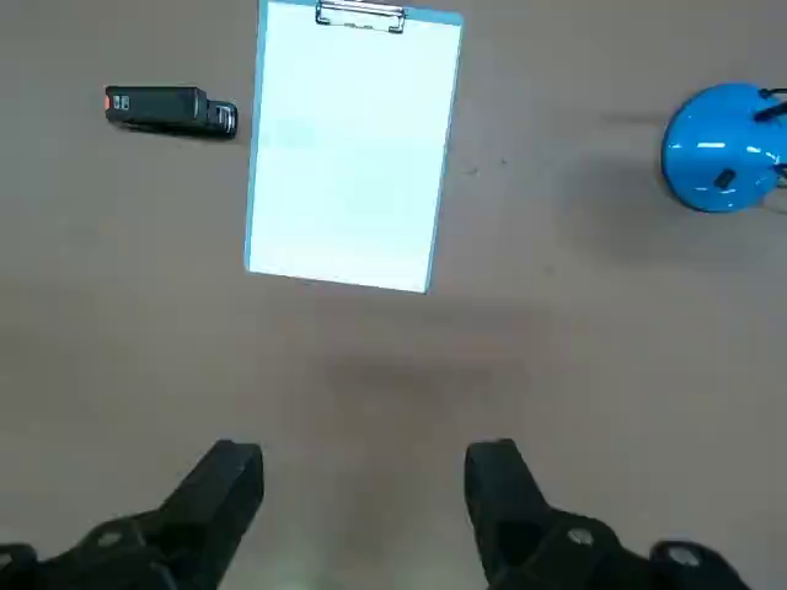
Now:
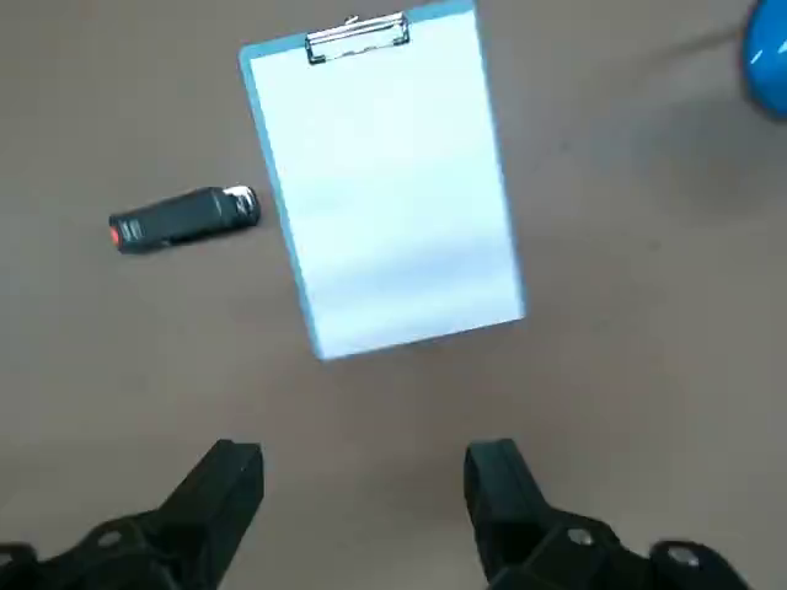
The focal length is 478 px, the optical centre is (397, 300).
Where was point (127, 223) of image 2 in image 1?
[119, 97]
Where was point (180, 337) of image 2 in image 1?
[134, 211]
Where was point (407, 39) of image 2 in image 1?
[400, 31]
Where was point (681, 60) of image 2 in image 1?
[616, 127]
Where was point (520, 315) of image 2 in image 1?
[424, 289]
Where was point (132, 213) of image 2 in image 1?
[126, 89]
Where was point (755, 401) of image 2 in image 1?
[595, 430]
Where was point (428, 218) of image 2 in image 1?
[373, 182]
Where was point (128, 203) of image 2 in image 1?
[125, 80]
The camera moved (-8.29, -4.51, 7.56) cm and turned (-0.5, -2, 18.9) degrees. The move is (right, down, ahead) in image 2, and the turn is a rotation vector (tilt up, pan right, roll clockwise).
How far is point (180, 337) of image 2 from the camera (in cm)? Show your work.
Same point in image 1: (134, 211)
Lens distortion: small
Without the rotation = (134, 211) rotated by (0.5, 2, -18.9) degrees = (140, 294)
Shift in y = 294 − 337 = -43 px
Pixels from centre = 294 − 300 = -6 px
Depth = (focal length × move down − pixels from centre × move ahead) ÷ shift = (478 × (-4.51) − (-6) × 7.56) ÷ (-43) = (-2155.78 − (-45.36)) ÷ (-43) = -2110.42 ÷ (-43) = 49.1 cm
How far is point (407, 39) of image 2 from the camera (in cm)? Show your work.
Same point in image 1: (400, 31)
Lens distortion: small
Without the rotation = (400, 31) rotated by (0.5, 2, -18.9) degrees = (328, 37)
Shift in x = 328 − 407 = -79 px
Pixels from centre = 328 − 397 = -69 px
Depth = (focal length × move right − pixels from centre × move ahead) ÷ shift = (478 × (-8.29) − (-69) × 7.56) ÷ (-79) = (-3962.62 − (-521.64)) ÷ (-79) = -3440.98 ÷ (-79) = 43.6 cm
